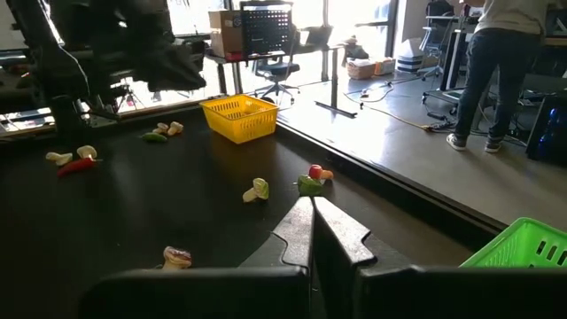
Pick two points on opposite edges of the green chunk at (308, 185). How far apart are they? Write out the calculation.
Real size: about 3.2 cm
Endpoints: (298, 185), (322, 185)
Apparent size = 322 - 298 = 24 px
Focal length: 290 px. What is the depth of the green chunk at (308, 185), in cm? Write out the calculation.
Distance from the camera = focal length * real size / apparent size = 290 * 3.2 / 24 = 38.7 cm
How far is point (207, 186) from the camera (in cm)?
42.7
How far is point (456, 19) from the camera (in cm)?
357.9
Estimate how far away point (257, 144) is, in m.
0.560
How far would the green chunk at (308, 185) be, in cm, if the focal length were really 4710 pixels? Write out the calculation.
Distance from the camera = focal length * real size / apparent size = 4710 * 3.2 / 24 = 628.0 cm
